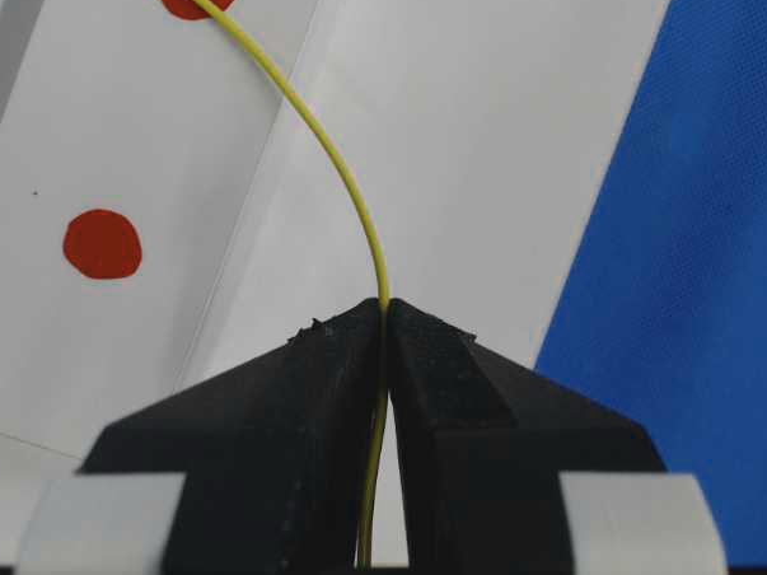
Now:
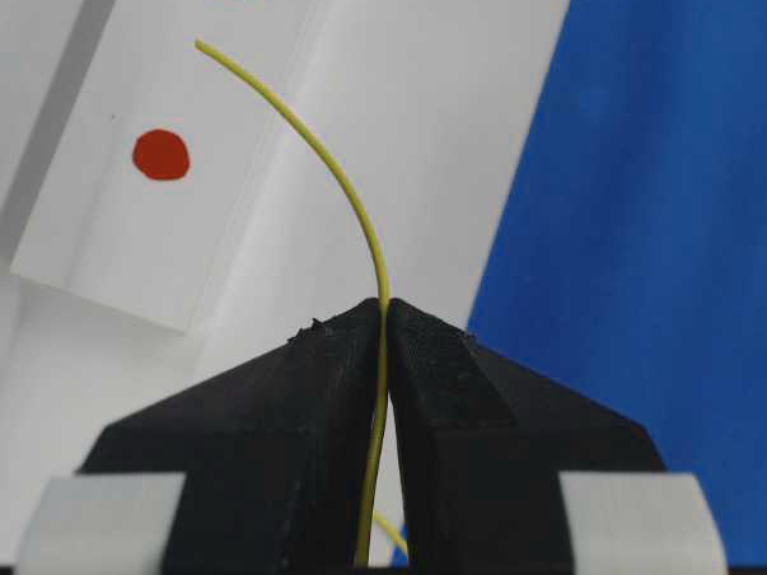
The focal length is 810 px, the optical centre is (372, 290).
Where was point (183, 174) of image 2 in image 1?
[133, 271]
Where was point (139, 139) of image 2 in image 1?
[71, 224]
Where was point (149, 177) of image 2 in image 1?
[88, 276]
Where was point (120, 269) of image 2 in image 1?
[53, 396]
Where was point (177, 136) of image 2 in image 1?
[122, 218]
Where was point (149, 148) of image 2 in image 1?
[85, 236]
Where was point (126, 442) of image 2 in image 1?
on the gripper
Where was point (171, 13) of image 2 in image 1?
[109, 47]
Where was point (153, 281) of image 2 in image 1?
[97, 410]
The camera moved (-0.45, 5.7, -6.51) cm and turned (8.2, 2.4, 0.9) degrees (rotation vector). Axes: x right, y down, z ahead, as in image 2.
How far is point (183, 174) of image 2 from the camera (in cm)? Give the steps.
Same point in image 1: (133, 271)
Lens distortion: small
With the camera's turn undone = (133, 271) rotated by (-8.2, -2.4, -0.9) degrees = (94, 392)
Shift in y = 392 - 174 = 218 px
Pixels from centre = 392 - 290 = 102 px
Depth = (focal length * move down - pixels from centre * move ahead) / shift = (810 * 5.7 - 102 * (-6.51)) / 218 = (4617 - (-664.02)) / 218 = 5281.02 / 218 = 24.2 cm
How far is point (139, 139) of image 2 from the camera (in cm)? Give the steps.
Same point in image 1: (71, 224)
Lens distortion: small
With the camera's turn undone = (71, 224) rotated by (-8.2, -2.4, -0.9) degrees = (32, 345)
Shift in y = 345 - 139 = 206 px
Pixels from centre = 345 - 290 = 55 px
Depth = (focal length * move down - pixels from centre * move ahead) / shift = (810 * 5.7 - 55 * (-6.51)) / 206 = (4617 - (-358.05)) / 206 = 4975.05 / 206 = 24.2 cm
